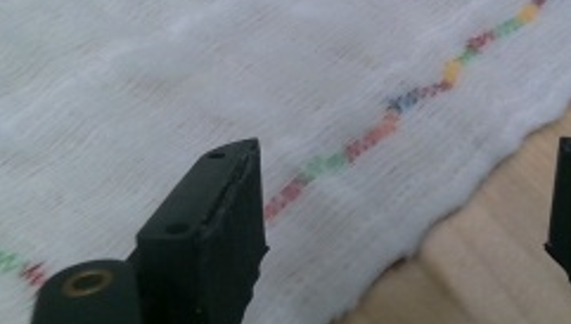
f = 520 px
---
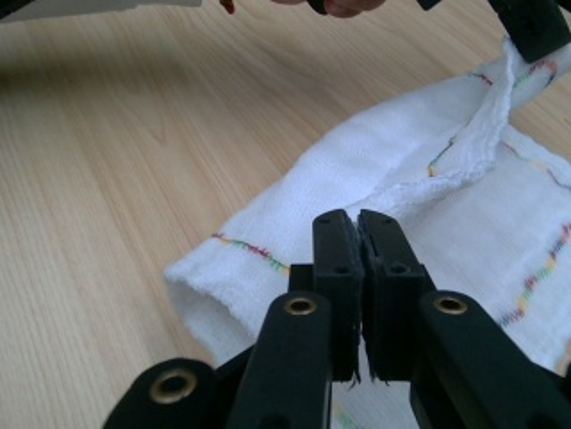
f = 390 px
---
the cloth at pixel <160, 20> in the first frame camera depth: 15.4 centimeters
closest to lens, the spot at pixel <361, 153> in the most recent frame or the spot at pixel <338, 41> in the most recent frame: the spot at pixel <361, 153> in the most recent frame
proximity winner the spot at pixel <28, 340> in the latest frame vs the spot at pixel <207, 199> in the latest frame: the spot at pixel <28, 340> in the latest frame
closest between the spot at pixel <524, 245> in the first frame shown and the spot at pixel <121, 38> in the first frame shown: the spot at pixel <524, 245> in the first frame shown
